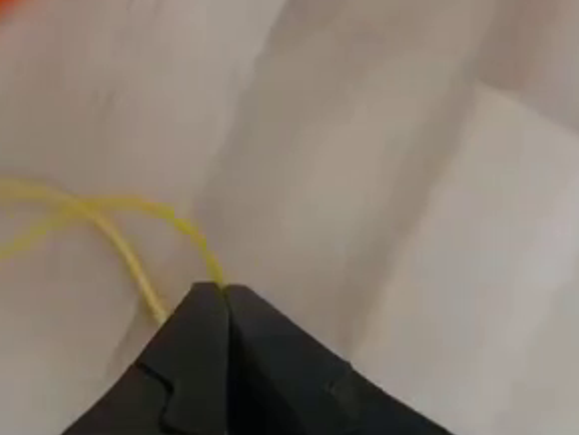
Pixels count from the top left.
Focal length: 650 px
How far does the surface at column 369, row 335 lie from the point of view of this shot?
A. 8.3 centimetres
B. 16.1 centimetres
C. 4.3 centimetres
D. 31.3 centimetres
B
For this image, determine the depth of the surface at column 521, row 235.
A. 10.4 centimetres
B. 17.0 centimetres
B
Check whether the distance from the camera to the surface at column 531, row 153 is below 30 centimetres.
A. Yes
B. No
A
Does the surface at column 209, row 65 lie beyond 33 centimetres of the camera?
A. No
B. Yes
A
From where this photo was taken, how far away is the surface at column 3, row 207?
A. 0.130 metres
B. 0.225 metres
A
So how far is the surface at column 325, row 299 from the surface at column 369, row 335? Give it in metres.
0.015 metres.
